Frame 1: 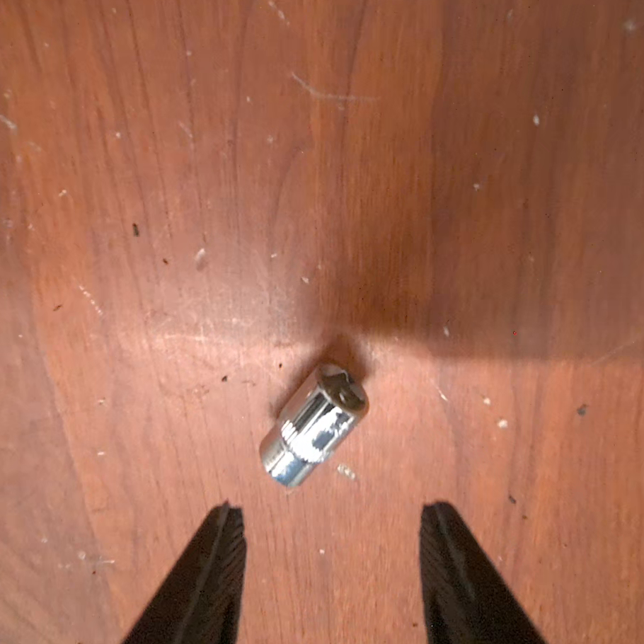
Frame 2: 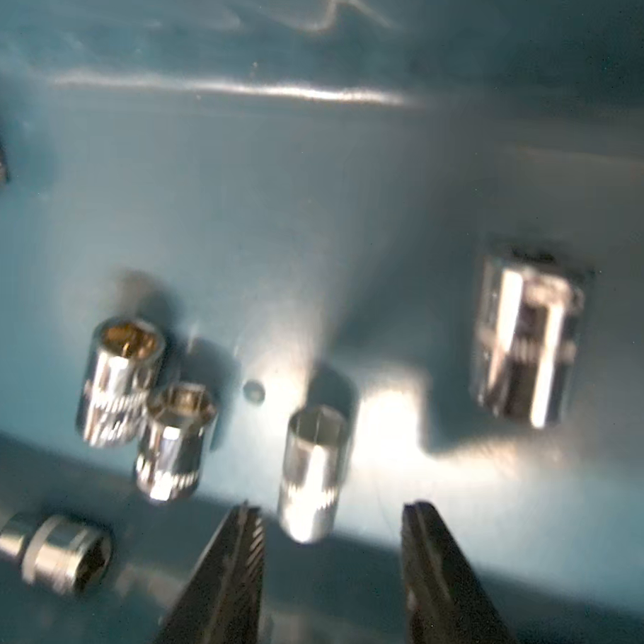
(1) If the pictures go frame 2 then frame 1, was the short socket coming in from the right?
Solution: no
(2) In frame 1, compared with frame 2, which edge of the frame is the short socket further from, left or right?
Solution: left
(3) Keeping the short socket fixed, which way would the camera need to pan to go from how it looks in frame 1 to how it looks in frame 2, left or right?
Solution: right
